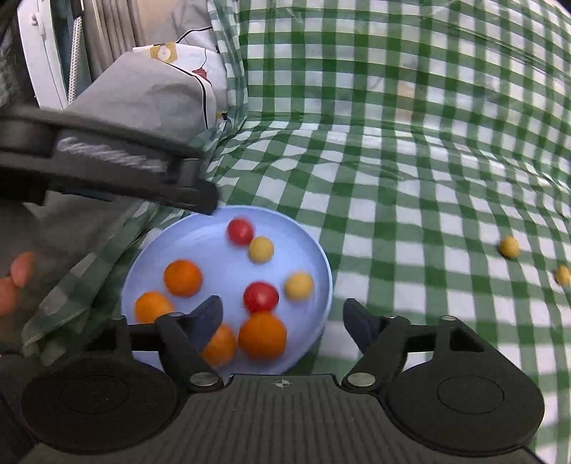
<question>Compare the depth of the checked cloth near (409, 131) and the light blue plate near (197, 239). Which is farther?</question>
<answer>the checked cloth</answer>
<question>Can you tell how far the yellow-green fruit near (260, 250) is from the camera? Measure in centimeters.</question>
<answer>25.6 cm</answer>
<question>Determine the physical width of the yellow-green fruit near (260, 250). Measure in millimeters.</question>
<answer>24 mm</answer>
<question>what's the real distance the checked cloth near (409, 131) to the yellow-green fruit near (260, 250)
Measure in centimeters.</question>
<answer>38.1 cm</answer>
